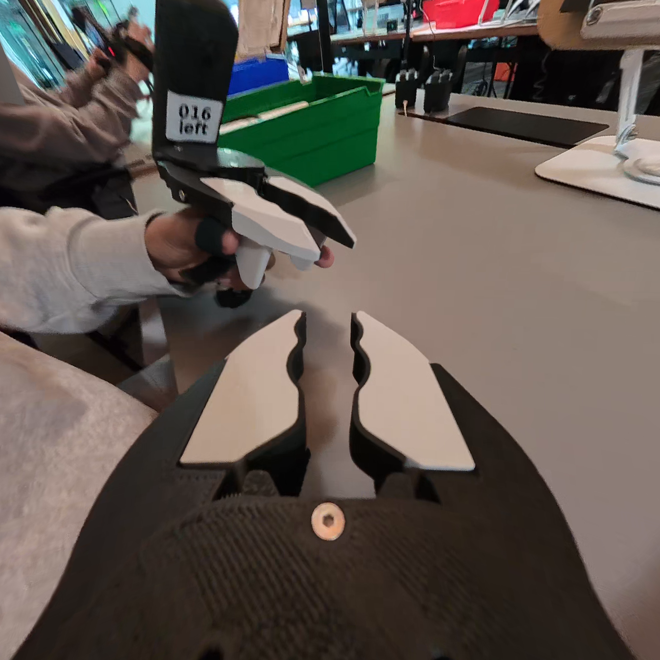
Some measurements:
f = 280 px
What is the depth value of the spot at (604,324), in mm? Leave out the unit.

205

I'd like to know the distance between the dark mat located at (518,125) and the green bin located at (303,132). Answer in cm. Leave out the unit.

38.9

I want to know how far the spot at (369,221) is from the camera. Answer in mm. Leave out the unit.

345

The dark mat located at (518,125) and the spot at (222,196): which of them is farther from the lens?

dark mat located at (518,125)

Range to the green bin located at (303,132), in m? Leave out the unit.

0.369

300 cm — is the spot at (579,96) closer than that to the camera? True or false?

true

